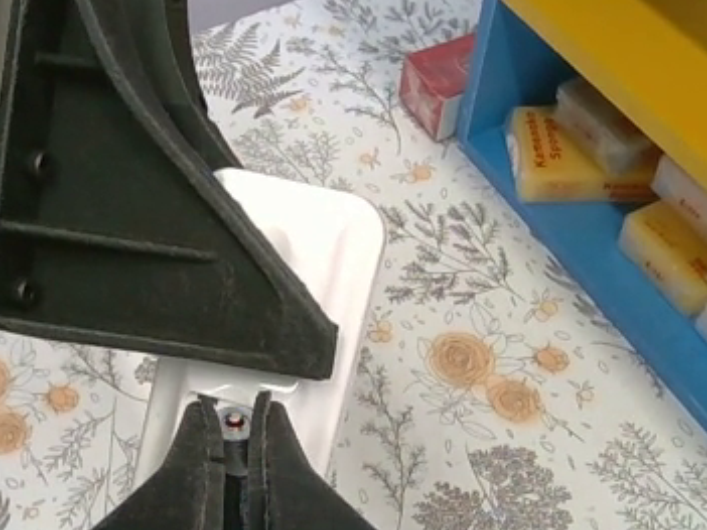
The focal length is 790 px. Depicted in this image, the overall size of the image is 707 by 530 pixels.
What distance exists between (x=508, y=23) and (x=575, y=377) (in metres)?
0.227

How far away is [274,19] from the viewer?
2.310 feet

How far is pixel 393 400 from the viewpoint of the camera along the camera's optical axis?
19.00 inches

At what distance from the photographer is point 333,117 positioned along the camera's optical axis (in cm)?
63.0

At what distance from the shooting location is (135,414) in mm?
467

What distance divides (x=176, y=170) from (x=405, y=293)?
14.29 inches

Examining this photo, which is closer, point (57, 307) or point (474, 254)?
point (57, 307)

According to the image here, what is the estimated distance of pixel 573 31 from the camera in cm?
46.7

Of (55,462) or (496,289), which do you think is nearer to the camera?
(55,462)

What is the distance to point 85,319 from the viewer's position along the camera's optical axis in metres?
0.179

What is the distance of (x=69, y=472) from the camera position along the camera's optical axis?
442 mm

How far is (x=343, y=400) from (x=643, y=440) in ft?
1.120

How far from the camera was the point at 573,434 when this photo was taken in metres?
0.475

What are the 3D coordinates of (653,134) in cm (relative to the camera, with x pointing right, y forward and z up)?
(15.2, 43.2, 6.6)

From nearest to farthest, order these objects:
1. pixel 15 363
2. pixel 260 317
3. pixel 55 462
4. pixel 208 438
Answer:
pixel 208 438 → pixel 260 317 → pixel 55 462 → pixel 15 363

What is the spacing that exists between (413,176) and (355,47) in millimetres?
152

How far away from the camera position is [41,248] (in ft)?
0.585

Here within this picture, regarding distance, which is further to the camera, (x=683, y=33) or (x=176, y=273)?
(x=683, y=33)

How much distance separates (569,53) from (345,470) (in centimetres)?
26.6

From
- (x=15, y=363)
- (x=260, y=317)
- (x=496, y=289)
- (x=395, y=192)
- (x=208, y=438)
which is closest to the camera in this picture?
(x=208, y=438)

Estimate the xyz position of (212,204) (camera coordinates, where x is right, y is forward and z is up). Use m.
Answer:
(-0.031, 0.175, 0.013)

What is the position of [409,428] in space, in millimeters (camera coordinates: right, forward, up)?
(33, 472, -97)

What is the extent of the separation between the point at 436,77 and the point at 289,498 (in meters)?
0.530
